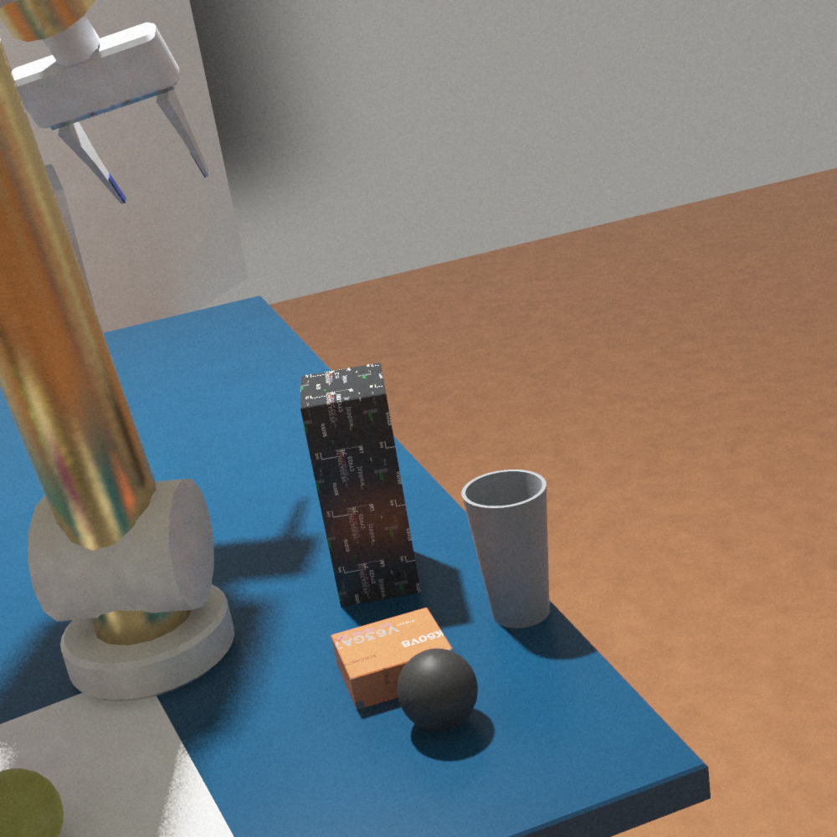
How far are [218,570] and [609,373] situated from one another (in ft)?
9.934

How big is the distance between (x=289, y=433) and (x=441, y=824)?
715 mm

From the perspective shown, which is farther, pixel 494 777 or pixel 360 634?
pixel 360 634

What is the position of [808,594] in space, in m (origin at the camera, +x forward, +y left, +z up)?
(2.629, -0.849, -0.383)

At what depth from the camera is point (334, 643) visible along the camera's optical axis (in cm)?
92.8

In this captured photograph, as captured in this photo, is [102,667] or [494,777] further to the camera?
[102,667]

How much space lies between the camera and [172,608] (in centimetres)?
94.3

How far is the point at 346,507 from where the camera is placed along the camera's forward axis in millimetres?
997

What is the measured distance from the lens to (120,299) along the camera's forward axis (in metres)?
5.002

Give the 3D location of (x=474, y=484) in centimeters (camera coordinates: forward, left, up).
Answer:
(95.8, -4.4, -5.2)

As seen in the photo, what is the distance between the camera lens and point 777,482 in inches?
123.28

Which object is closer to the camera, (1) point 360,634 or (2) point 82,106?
(1) point 360,634

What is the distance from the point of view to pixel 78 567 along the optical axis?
922 millimetres

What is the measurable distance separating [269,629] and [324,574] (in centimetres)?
9.2

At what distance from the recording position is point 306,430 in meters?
0.970

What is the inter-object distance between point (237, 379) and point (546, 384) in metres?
2.486

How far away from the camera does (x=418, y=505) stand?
119.1 centimetres

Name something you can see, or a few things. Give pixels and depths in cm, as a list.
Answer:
- ball (437,689): 82.2 cm
